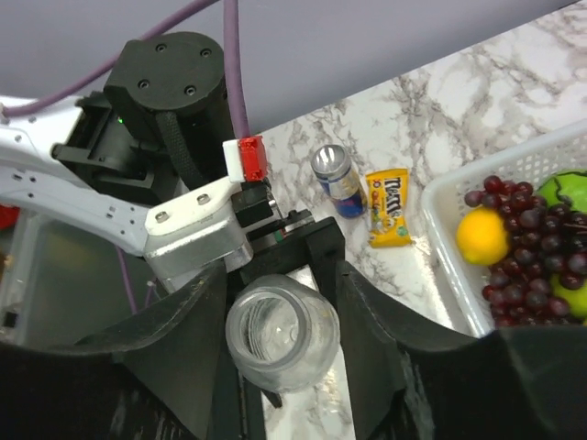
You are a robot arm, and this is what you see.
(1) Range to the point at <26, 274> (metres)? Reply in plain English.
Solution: The depth is 0.816 m.
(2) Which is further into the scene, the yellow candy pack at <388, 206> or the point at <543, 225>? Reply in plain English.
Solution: The farther one is the yellow candy pack at <388, 206>.
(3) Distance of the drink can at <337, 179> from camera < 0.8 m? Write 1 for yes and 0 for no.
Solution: 1
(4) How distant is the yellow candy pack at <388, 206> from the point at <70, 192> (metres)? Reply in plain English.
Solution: Estimated: 0.411 m.
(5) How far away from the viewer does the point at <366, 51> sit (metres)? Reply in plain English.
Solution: Approximately 0.657 m.
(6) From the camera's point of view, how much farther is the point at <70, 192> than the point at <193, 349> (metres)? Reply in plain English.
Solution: Approximately 0.292 m.
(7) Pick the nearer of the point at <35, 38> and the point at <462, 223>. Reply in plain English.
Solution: The closer one is the point at <462, 223>.
